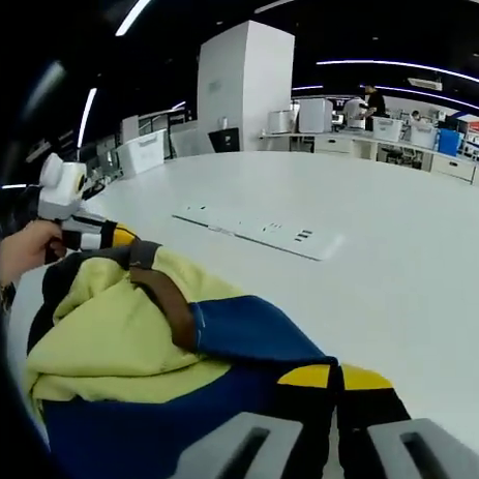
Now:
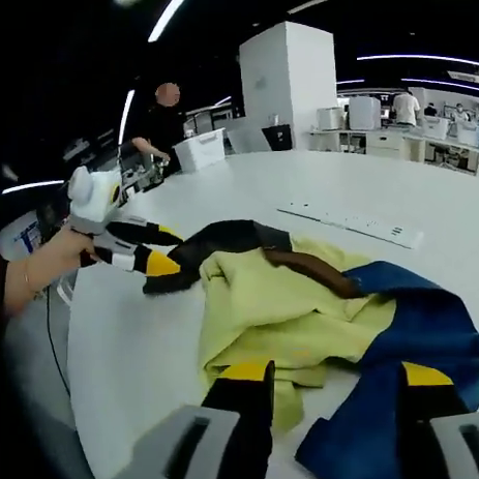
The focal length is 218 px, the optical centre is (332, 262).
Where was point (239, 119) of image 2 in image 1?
[190, 122]
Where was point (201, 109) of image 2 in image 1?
[159, 112]
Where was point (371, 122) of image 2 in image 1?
[321, 125]
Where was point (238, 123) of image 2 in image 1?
[188, 127]
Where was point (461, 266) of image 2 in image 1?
[399, 285]
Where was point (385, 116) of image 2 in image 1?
[339, 122]
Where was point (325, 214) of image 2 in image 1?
[217, 218]
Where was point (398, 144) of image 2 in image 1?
[348, 147]
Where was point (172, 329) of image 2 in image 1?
out of view
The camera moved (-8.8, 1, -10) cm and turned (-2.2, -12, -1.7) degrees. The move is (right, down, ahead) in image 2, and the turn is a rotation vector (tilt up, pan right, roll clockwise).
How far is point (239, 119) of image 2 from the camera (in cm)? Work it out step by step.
In image 1: (190, 122)
Lens distortion: too large to triangulate
Estimated depth ≈ 253.1 cm
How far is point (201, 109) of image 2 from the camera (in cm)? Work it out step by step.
In image 1: (159, 112)
Lens distortion: too large to triangulate
Estimated depth ≈ 442.0 cm
